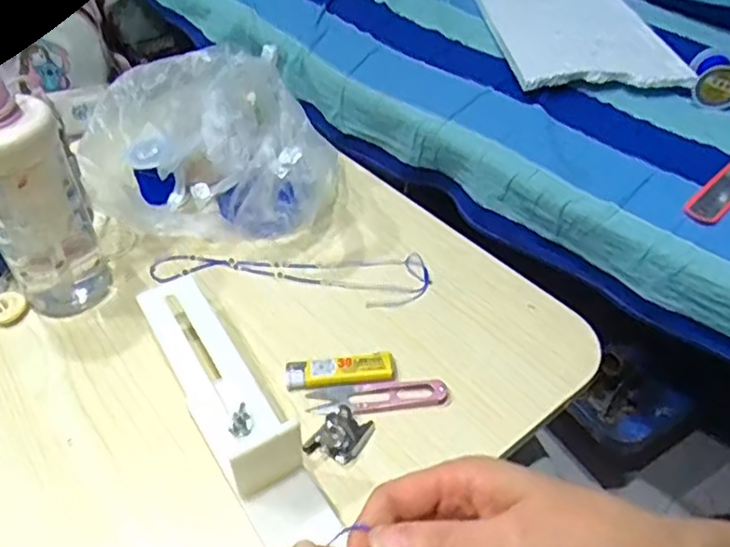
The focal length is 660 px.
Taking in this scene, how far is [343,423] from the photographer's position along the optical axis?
1.503 ft

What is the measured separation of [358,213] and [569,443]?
22.48 inches

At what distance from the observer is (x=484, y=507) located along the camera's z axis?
0.267m

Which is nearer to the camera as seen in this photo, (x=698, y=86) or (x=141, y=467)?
(x=141, y=467)

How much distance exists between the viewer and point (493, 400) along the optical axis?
0.491 m

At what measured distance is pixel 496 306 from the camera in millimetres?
558

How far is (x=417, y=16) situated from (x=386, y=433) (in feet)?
2.472

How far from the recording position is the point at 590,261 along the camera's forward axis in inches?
29.05

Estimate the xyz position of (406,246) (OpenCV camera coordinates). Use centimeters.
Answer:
(3.8, -2.5, 60.7)

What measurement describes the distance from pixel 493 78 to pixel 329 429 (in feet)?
1.966

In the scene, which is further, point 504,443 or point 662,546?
point 504,443

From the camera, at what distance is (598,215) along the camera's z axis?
71.1 cm

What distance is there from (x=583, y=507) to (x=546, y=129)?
61.1 cm

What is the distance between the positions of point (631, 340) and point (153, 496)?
63.3cm

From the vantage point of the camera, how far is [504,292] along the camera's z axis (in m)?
0.570

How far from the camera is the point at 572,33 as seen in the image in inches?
38.60

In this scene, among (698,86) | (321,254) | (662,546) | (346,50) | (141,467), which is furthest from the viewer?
(346,50)

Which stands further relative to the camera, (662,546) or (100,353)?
(100,353)

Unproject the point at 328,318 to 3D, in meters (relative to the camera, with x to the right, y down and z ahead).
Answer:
(-0.031, 0.038, 0.553)

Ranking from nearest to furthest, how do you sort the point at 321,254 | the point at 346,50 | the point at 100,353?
the point at 100,353
the point at 321,254
the point at 346,50

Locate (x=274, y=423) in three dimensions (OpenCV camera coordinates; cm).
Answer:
(-6.2, 10.3, 44.9)

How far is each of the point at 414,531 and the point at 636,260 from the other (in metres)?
0.508

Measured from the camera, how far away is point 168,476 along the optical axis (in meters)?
0.448
